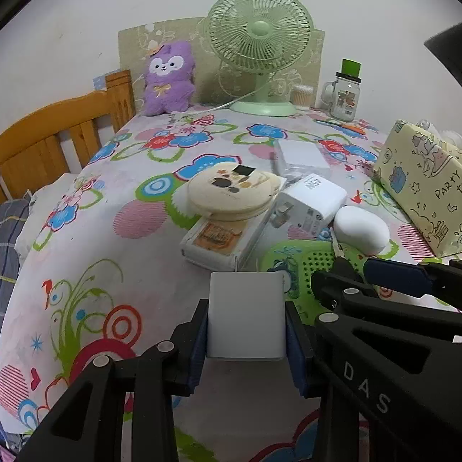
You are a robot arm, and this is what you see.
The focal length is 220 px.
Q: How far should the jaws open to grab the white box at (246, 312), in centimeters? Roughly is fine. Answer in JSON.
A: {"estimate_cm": 4}
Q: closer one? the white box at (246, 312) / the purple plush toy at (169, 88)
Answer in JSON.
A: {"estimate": "white box"}
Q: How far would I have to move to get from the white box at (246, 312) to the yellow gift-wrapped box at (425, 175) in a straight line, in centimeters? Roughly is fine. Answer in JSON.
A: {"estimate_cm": 24}
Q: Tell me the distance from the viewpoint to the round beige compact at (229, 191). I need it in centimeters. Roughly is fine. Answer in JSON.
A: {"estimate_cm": 17}
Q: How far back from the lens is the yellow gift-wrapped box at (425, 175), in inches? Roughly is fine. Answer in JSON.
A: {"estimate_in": 7}
